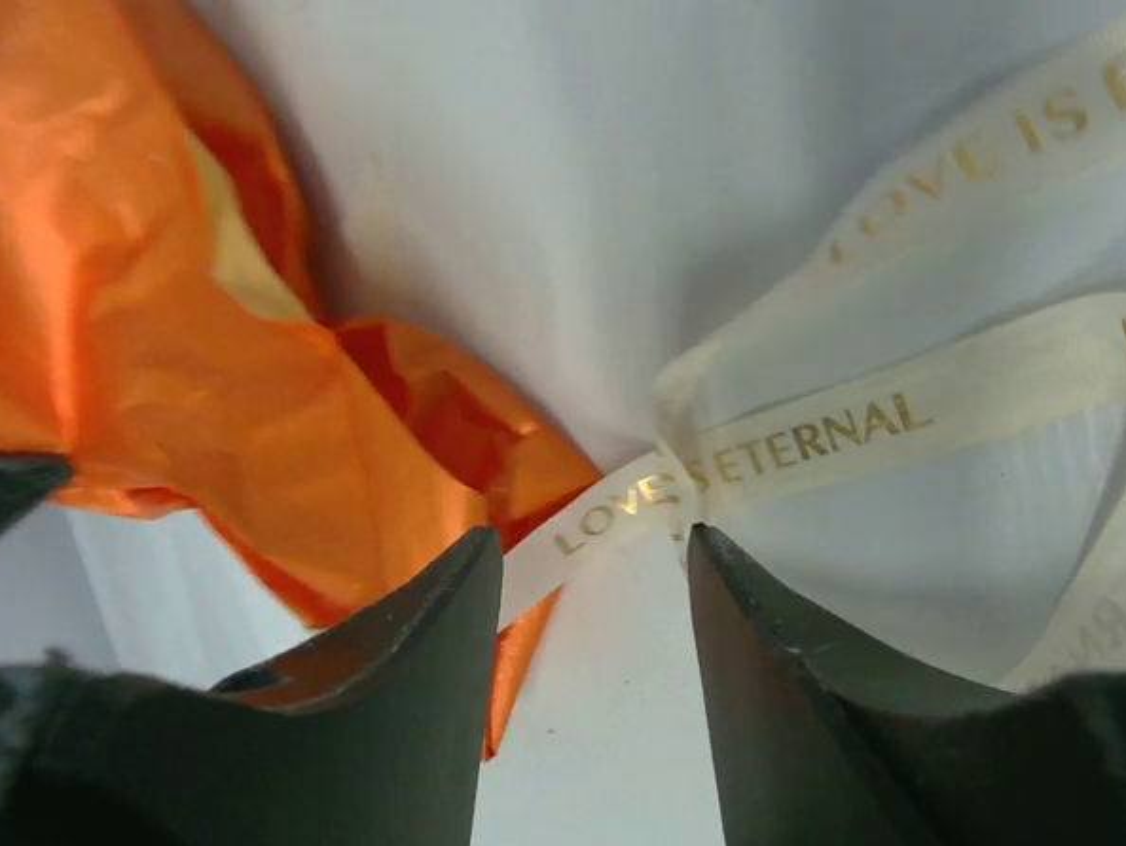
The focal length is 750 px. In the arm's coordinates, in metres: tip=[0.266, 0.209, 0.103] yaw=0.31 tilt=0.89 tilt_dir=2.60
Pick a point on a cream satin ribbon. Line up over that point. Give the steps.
Cream satin ribbon: at (1094, 349)
Going straight down, the gripper lands at: (781, 439)
Gap right in the image: about 0.073 m
Gap up in the image: about 0.031 m
Image right, in the arm's axes = (cos(yaw), sin(yaw)) = (cos(0.31), sin(0.31)) = (0.952, 0.305)
Image up, in the arm's axes = (-sin(yaw), cos(yaw)) = (-0.305, 0.952)
Move = gap right * image right + gap up * image up = 0.073 * (0.952, 0.305) + 0.031 * (-0.305, 0.952) = (0.060, 0.052) m
New position = tip + move = (0.266, 0.209) + (0.060, 0.052) = (0.326, 0.261) m
Length of the move = sqrt(0.060^2 + 0.052^2) = 0.079 m
Lined up to begin with (within 0.02 m)? 0.079 >= 0.02, so no
